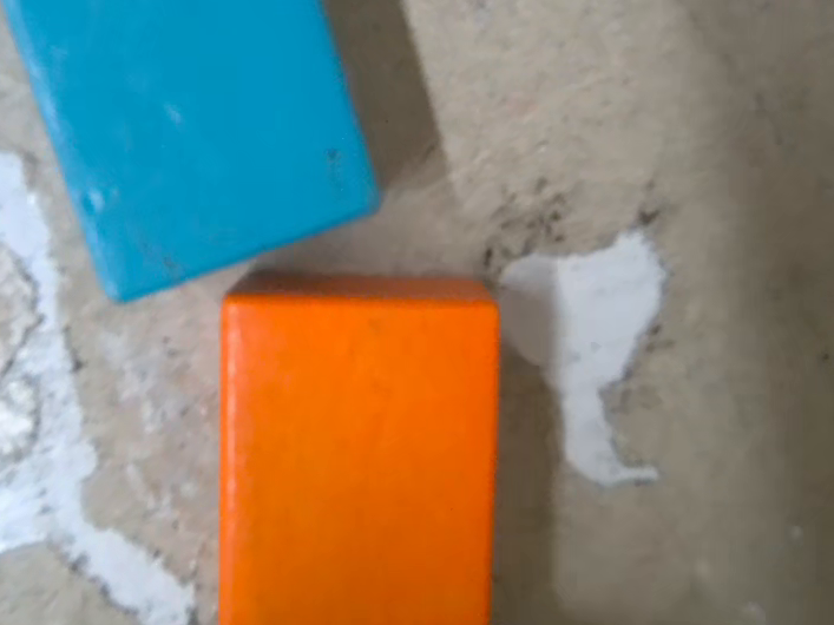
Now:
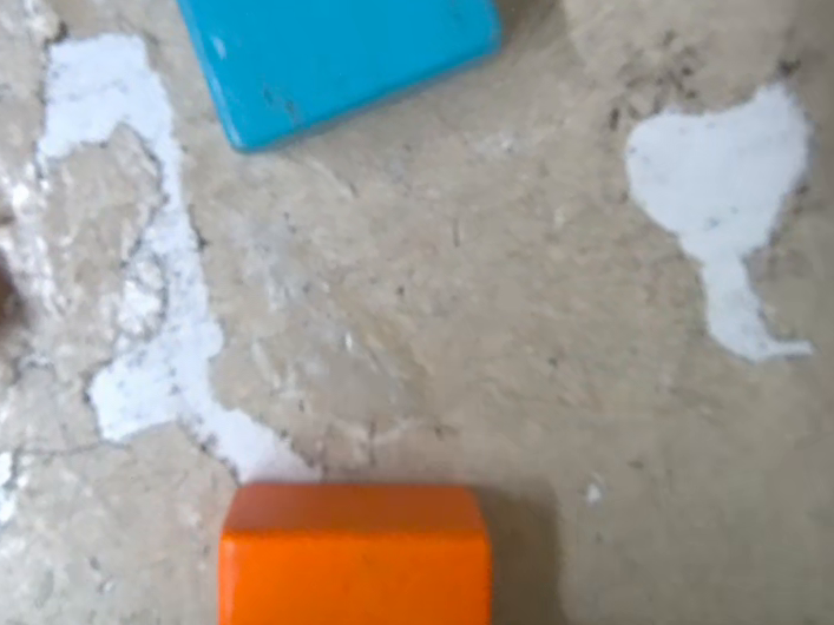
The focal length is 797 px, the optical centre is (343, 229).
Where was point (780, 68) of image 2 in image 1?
[639, 218]
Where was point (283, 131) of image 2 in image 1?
[160, 283]
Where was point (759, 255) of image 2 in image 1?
[614, 388]
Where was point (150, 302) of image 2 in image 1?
[21, 422]
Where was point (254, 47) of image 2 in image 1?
[131, 202]
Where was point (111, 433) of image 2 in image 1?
out of view
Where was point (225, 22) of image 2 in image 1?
[103, 176]
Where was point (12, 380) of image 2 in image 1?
out of view
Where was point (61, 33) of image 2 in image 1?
out of view
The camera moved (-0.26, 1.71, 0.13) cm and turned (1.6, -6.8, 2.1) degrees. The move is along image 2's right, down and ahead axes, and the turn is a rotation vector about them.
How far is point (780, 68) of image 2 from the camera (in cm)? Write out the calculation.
Match in image 1: (639, 218)
Lens distortion: small, but non-square pixels can throw off triangulation
Depth by eye ≈ 9.1 cm
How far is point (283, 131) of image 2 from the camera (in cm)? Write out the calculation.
Match in image 1: (160, 283)
Lens distortion: small
With the camera's turn undone = (160, 283) rotated by (-1.6, 6.8, -2.1) degrees = (260, 309)
Shift in y = 309 - 131 = 178 px
Pixels from centre = 309 - 229 = 80 px
Depth = (focal length · move down - pixels from centre · move ahead) / shift = (797 · 1.71 - 80 · 0.13) / 178 = (1362.87 - 10.4) / 178 = 1352.47 / 178 = 7.6 cm
